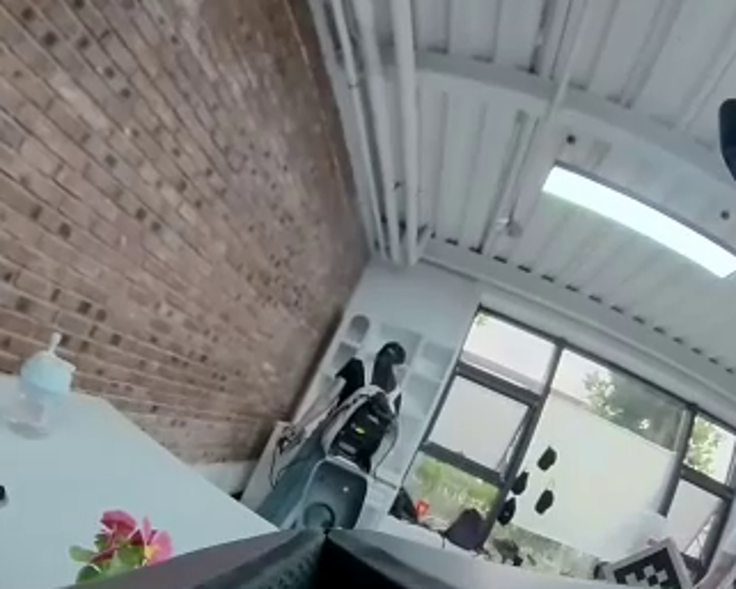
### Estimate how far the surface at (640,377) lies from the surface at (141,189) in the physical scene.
428.8 centimetres.

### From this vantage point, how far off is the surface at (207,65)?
104.0 centimetres.

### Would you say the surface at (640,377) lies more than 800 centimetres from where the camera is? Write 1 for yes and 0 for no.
0

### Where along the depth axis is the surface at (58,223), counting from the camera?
73.4 centimetres.

